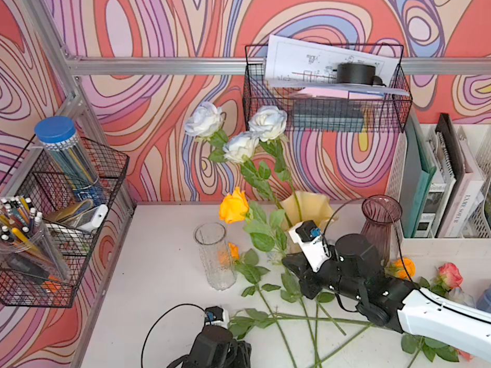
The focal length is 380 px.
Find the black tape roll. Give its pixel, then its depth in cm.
(365, 73), 83.7 cm
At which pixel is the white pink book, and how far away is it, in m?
(470, 184), 0.893 m
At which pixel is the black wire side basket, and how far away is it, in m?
(30, 244), 0.625 m
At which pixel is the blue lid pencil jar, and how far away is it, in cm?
(59, 134), 70.1 cm
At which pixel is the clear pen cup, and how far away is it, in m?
(14, 229), 0.576 m
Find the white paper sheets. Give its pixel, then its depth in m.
(292, 62), 0.871 m
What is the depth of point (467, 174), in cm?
86.7
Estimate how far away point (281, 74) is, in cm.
87.8
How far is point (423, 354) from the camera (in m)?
0.906
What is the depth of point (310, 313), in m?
0.978
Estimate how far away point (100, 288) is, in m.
1.084
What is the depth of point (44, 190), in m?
0.797
